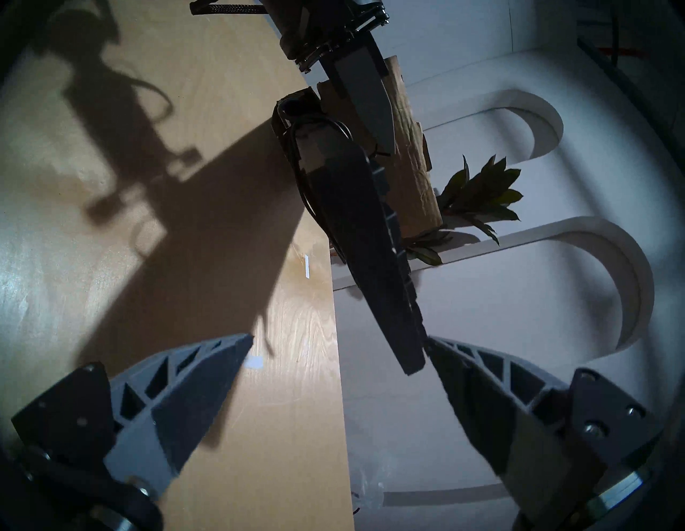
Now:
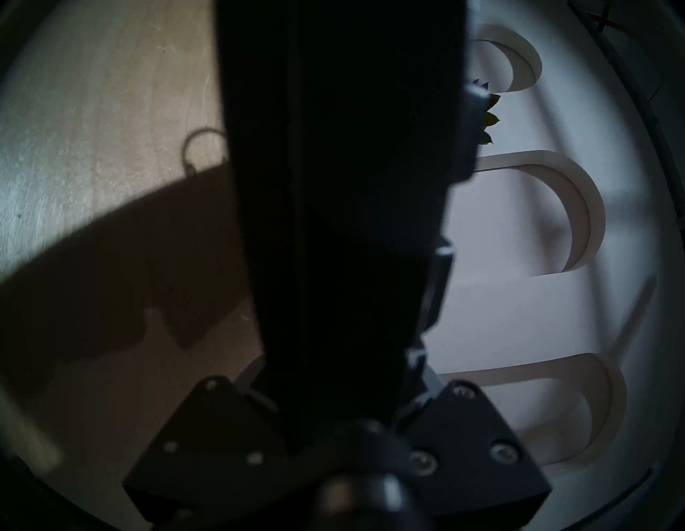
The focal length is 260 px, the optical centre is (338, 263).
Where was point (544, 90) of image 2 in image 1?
[570, 149]
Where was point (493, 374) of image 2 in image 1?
hidden
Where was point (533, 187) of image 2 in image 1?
[573, 256]
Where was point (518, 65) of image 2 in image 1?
[538, 127]
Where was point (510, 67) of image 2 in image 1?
[530, 130]
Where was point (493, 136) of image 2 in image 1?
[519, 212]
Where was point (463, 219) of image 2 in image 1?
[500, 302]
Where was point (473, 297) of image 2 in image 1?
hidden
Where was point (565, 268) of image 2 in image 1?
[619, 343]
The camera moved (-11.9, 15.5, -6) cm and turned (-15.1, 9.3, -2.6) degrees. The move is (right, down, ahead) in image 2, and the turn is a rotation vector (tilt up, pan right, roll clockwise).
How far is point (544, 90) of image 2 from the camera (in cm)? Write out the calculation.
Same point in image 1: (570, 149)
Lens distortion: too large to triangulate
Depth ≈ 150.4 cm
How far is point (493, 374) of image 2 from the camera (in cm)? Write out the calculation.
Same point in image 1: hidden, so can't triangulate
Depth ≈ 154.4 cm
